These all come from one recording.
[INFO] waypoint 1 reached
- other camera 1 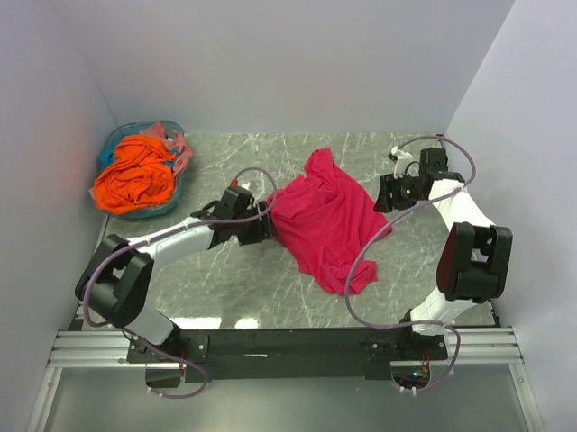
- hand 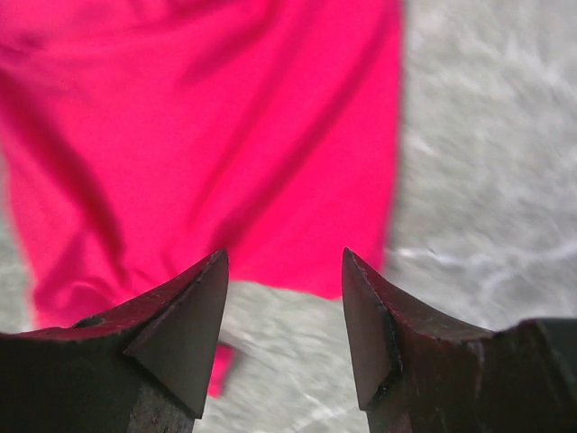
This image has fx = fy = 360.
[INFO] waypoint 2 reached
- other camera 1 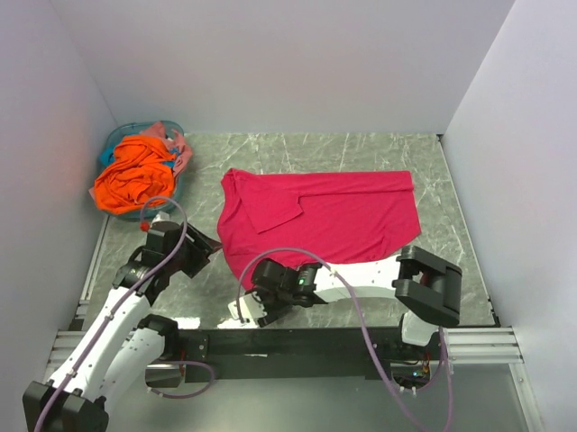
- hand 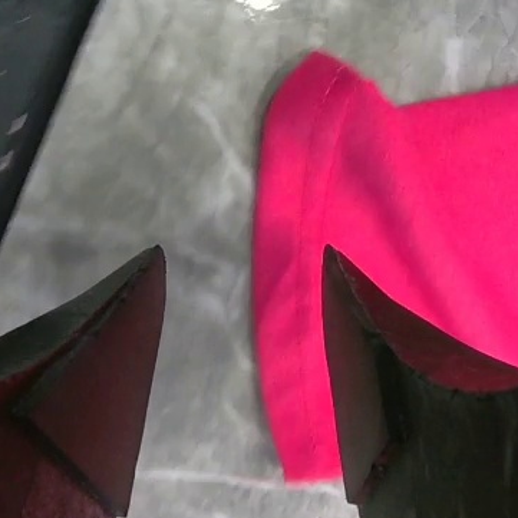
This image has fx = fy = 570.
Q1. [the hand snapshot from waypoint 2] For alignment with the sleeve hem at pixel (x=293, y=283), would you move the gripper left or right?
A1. right

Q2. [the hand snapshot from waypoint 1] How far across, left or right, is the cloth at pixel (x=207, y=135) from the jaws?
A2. 5.4 cm to the left

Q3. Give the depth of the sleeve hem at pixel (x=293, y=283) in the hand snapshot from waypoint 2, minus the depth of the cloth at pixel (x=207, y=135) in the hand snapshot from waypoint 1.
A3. -6.9 cm

